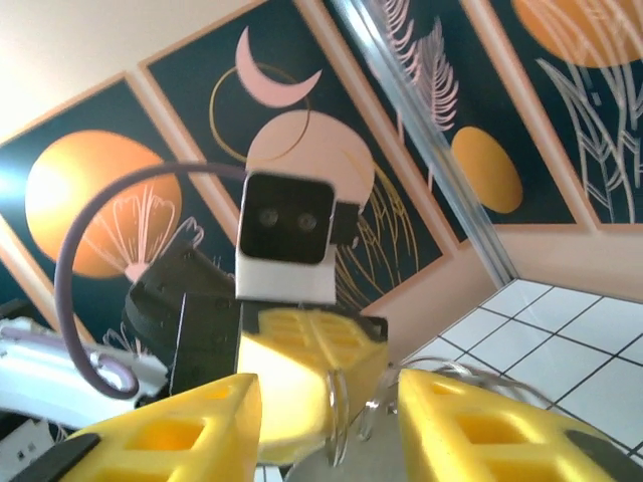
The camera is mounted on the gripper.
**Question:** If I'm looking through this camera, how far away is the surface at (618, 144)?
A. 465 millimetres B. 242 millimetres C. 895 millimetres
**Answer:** A

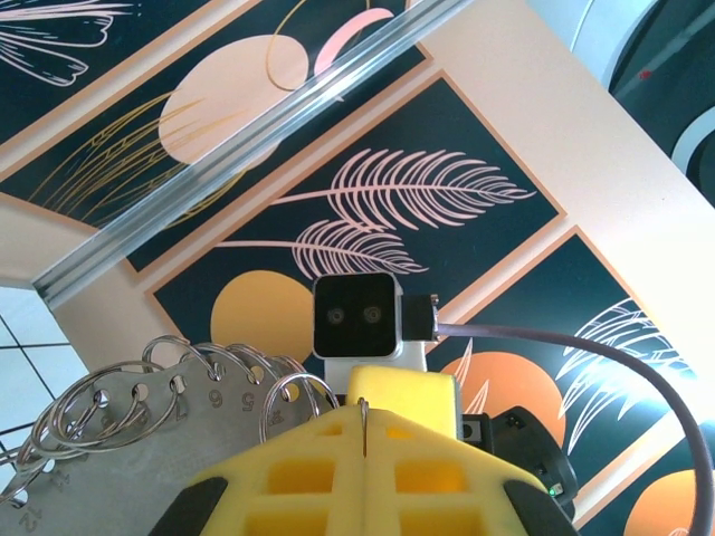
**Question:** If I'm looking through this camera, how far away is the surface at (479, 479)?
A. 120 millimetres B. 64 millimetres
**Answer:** B

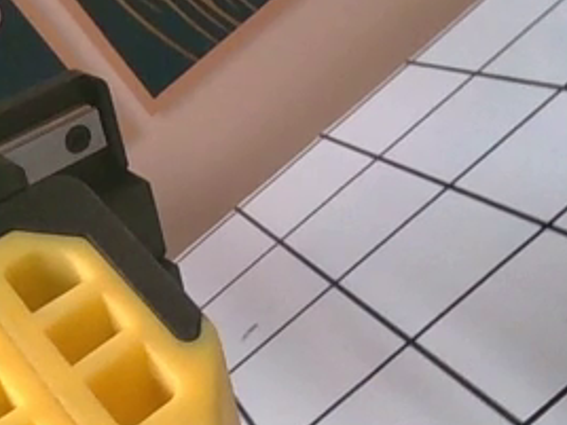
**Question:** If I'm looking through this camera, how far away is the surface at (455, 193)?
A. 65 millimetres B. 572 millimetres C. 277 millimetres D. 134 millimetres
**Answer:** B

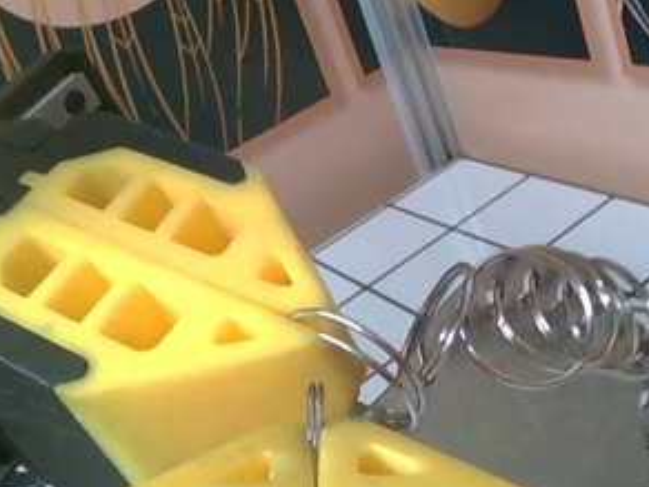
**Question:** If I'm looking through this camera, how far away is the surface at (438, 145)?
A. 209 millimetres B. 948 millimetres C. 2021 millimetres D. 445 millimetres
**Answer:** B

